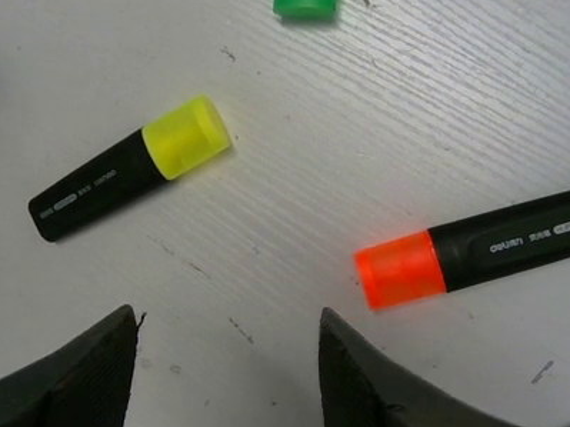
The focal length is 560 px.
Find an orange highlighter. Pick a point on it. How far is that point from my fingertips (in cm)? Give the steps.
Where the fingertips would meet: pixel (226, 319), depth ≈ 14.9 cm
Orange highlighter: pixel (460, 254), depth ≈ 22.0 cm
Forward = object depth − fingertip depth = 22.0 − 14.9 = 7.1 cm
Right of the fingertips ≈ 8.9 cm
Down from the fingertips ≈ -1.7 cm
Distance = √(forward² + right² + down²) = √(7.1² + 8.9² + (-1.7)²) = 11.5 cm
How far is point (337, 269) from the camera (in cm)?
24.9
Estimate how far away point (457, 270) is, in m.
0.221
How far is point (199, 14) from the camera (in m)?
0.249
